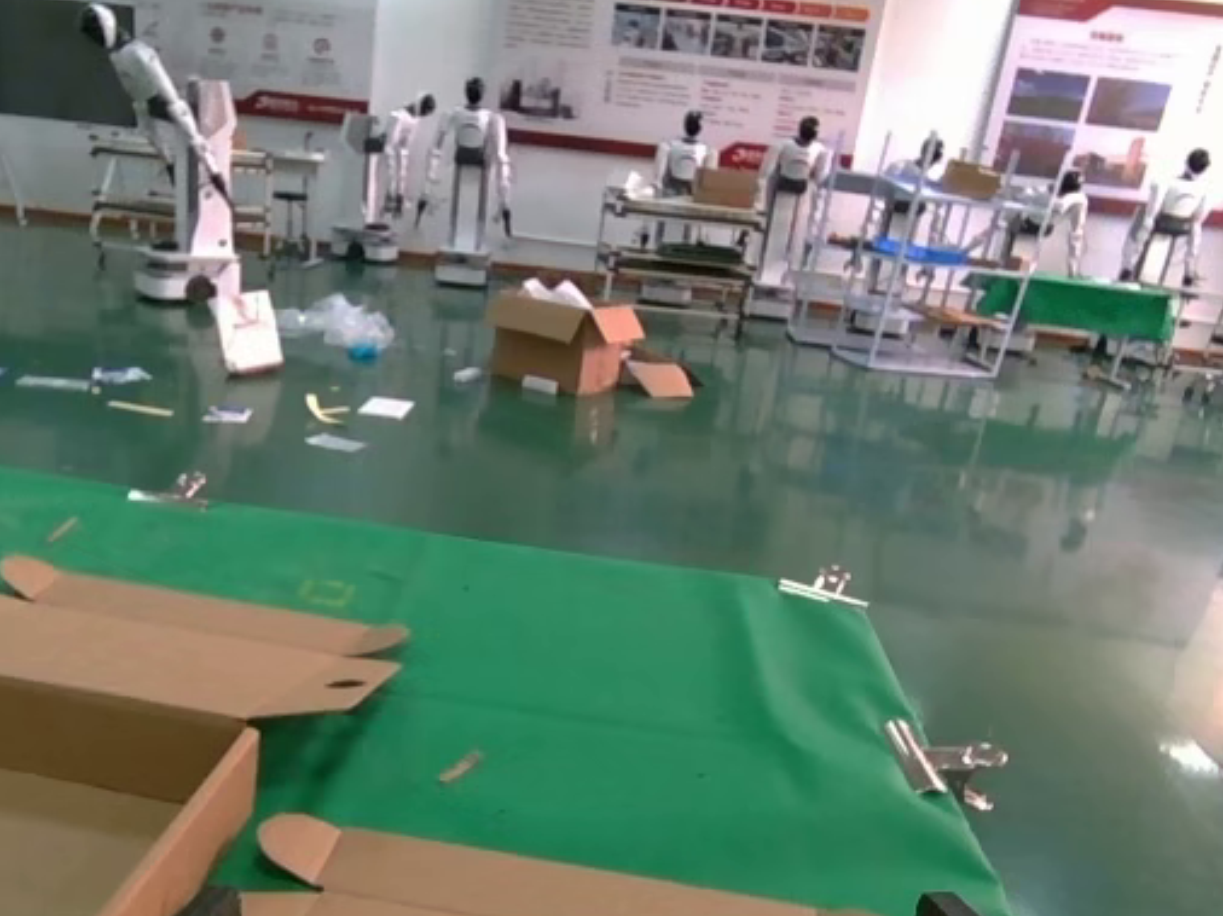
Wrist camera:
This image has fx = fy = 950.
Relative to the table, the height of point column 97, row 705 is 4.9 cm.
